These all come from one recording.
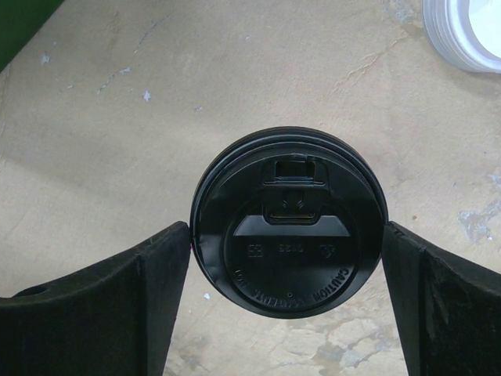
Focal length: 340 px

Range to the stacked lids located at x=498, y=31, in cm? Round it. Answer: ~18 cm
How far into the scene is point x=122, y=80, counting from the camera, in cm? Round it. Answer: ~25 cm
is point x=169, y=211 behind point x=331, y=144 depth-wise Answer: yes
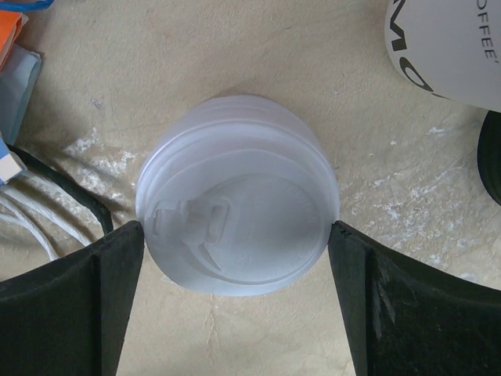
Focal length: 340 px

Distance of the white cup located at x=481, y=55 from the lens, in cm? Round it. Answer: ~9 cm
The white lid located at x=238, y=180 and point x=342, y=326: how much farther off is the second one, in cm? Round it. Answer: ~8 cm
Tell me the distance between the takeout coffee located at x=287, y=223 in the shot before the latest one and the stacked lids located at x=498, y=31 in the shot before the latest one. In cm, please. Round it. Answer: ~17 cm
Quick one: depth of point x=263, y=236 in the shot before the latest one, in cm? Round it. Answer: ~14 cm
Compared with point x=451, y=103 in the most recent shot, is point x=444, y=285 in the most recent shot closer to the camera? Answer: yes
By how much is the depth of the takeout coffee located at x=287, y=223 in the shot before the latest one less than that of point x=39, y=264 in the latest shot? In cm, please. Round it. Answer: 6 cm
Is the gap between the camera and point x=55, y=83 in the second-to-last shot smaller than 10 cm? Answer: no
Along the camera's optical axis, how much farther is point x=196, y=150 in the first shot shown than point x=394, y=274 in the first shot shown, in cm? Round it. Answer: ~13 cm
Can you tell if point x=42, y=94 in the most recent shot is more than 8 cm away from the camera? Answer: yes
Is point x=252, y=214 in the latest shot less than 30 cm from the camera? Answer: yes
